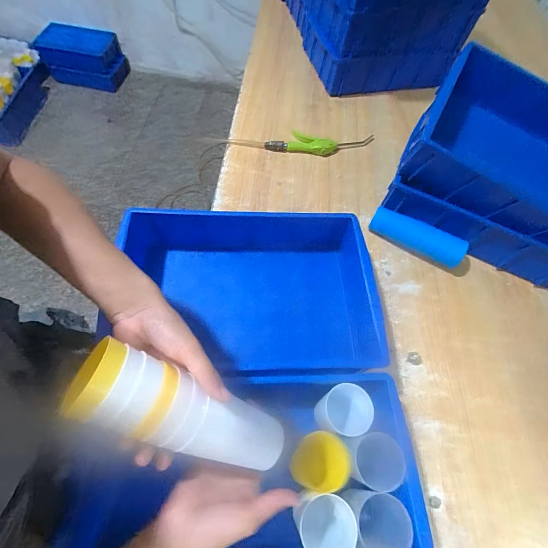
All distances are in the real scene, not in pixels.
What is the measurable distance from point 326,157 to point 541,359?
60.7 centimetres

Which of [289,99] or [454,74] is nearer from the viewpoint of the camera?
[454,74]

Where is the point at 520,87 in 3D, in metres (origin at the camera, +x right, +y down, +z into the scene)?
(0.480, -0.362, 0.592)

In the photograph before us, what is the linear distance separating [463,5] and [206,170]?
4.218ft

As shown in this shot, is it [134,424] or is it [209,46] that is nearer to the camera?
[134,424]

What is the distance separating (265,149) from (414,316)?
0.506 m

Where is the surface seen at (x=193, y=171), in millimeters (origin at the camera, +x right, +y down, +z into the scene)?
(-433, -548, 1631)

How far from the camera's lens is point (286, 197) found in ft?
2.271

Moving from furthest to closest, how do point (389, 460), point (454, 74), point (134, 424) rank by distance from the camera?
1. point (454, 74)
2. point (389, 460)
3. point (134, 424)

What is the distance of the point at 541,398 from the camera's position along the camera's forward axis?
1.744 feet

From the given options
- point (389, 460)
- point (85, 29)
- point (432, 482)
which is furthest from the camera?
point (85, 29)

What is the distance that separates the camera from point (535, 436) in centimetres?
50.1

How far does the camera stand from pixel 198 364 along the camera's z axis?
0.873 ft

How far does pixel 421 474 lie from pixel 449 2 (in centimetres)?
98.7

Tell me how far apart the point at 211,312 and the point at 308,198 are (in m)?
0.342

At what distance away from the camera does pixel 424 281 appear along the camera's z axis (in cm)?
61.4

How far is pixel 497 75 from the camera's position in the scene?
0.593 m

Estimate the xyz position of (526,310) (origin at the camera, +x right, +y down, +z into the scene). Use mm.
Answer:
(497, 72, 600)

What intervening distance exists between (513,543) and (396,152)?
0.786 metres

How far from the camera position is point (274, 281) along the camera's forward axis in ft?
1.931

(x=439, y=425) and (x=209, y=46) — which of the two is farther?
(x=209, y=46)

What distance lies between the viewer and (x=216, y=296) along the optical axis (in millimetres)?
562

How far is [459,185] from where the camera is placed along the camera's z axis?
1.866ft
